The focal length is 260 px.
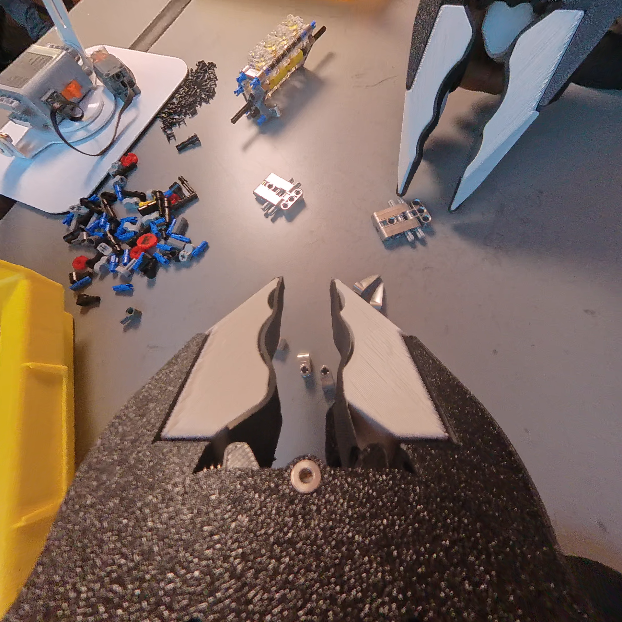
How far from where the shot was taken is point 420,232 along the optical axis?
0.198 m

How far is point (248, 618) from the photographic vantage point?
3.7 cm

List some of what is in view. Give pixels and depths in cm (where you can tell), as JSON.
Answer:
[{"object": "clear-and-yellow block model", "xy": [277, 74]}, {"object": "yellow bin", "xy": [30, 370], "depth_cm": 14.6}, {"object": "white plate", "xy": [158, 74], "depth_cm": 29.6}]

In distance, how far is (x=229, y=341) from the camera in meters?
0.093

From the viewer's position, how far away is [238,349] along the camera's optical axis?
0.089 metres

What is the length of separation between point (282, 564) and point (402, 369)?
0.187 ft

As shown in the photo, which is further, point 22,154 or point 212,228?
point 22,154

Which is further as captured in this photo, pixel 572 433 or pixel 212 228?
pixel 212 228

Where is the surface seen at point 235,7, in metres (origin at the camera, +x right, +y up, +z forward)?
(-0.096, 0.384, 0.330)

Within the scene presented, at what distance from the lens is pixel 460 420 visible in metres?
0.067

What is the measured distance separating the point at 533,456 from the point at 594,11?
231 millimetres

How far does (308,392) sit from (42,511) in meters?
0.145

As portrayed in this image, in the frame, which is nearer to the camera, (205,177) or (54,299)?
(54,299)

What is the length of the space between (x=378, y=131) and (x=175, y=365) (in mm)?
264

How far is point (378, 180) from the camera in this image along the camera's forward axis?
0.732ft

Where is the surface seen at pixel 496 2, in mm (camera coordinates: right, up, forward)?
(110, 182, 154)

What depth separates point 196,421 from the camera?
6.6 centimetres

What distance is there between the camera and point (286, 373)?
17.9cm
